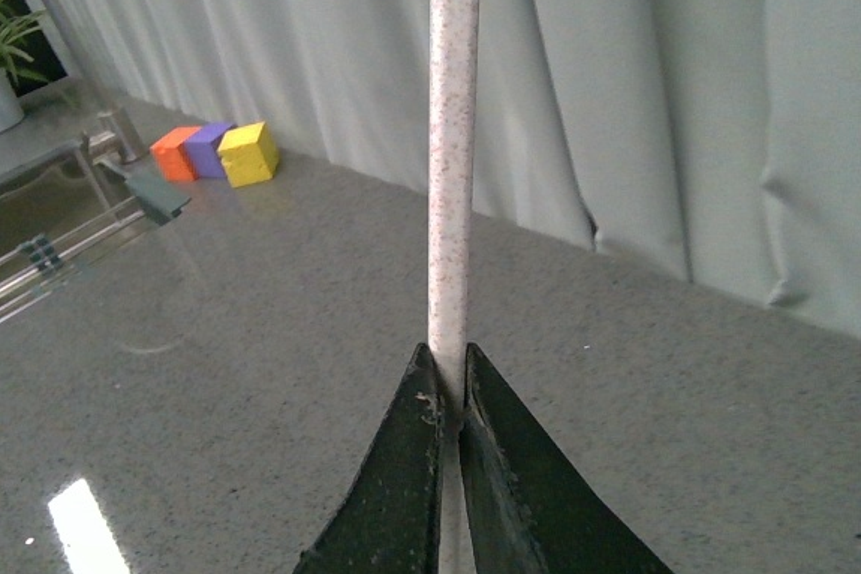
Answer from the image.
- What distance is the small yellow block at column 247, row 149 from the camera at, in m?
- 0.764 m
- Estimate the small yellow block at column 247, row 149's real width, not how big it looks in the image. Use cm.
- 7.5 cm
